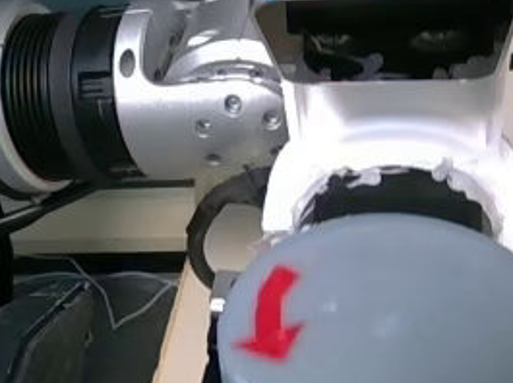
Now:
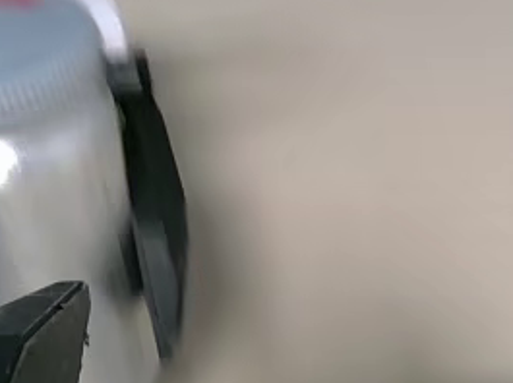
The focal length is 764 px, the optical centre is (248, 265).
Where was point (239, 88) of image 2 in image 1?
out of view
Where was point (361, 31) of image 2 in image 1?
out of view
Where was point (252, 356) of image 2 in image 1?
out of view
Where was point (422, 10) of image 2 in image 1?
out of view
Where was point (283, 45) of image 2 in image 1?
out of view
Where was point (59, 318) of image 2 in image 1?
on the gripper
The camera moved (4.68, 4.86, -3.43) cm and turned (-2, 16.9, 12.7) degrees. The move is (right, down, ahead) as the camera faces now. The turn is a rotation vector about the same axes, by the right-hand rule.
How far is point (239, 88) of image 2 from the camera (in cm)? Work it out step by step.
In image 1: out of view, so can't triangulate
Depth by eye ~ 43.5 cm
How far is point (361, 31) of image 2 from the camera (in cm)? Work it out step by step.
In image 1: out of view, so can't triangulate
Depth by eye ~ 46.4 cm
